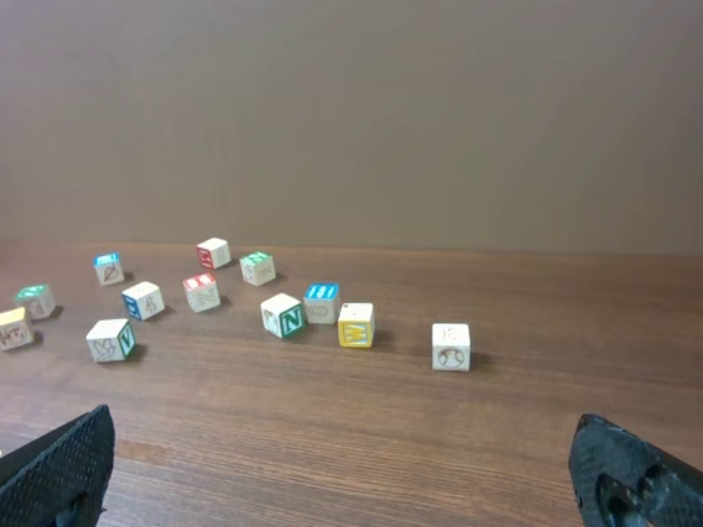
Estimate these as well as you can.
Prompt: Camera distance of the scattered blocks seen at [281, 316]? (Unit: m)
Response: 0.461

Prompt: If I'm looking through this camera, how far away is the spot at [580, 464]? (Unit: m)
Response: 0.092

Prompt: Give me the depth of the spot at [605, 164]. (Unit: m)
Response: 0.547

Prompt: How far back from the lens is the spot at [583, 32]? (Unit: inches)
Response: 19.5

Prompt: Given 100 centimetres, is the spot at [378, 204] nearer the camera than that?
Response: yes

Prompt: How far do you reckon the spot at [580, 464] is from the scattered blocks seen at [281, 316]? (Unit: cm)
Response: 38.6

